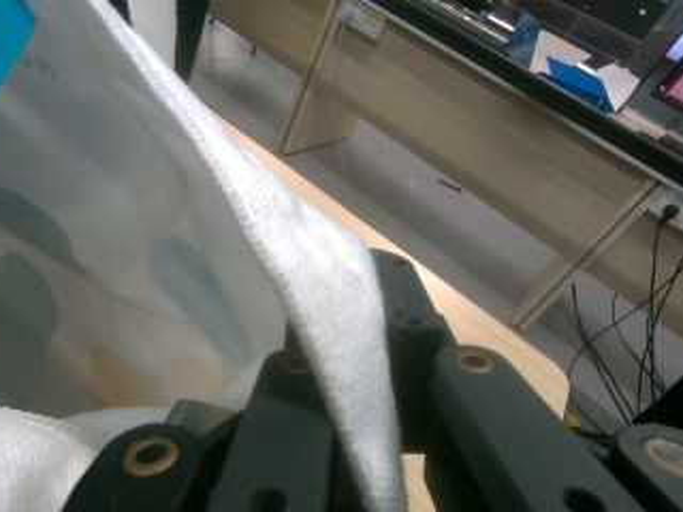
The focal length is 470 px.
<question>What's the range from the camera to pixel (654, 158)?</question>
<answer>approx. 133.0 cm</answer>
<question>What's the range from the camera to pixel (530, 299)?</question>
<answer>approx. 185.6 cm</answer>
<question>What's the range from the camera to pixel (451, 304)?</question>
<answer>approx. 52.8 cm</answer>
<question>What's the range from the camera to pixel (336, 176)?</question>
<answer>approx. 217.6 cm</answer>
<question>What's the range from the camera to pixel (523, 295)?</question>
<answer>approx. 206.8 cm</answer>
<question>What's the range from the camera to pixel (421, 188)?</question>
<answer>approx. 243.4 cm</answer>
